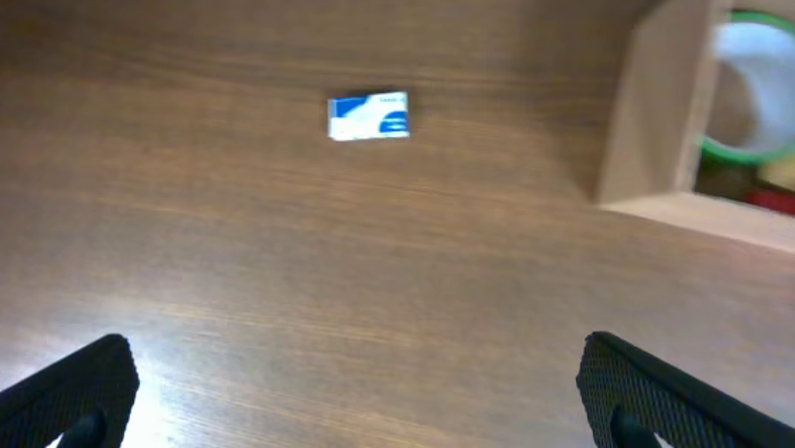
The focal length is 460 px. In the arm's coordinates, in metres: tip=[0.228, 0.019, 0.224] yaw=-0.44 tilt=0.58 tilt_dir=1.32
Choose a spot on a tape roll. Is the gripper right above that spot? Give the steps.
Tape roll: at (763, 110)
Where the gripper would land: (403, 279)
Error right in the picture: about 0.239 m
Error up in the picture: about 0.115 m
Picture right, in the arm's axes = (cos(yaw), sin(yaw)) = (cos(-0.44), sin(-0.44)) = (0.905, -0.426)
Picture up, in the arm's axes = (-sin(yaw), cos(yaw)) = (0.426, 0.905)
Move = error right * picture right + error up * picture up = 0.239 * (0.905, -0.426) + 0.115 * (0.426, 0.905) = (0.265, 0.002) m
New position = tip + move = (0.228, 0.019) + (0.265, 0.002) = (0.493, 0.021) m
Distance to move = sqrt(0.265^2 + 0.002^2) = 0.265 m
Lined up (within 0.02 m)? 0.265 >= 0.02, so no
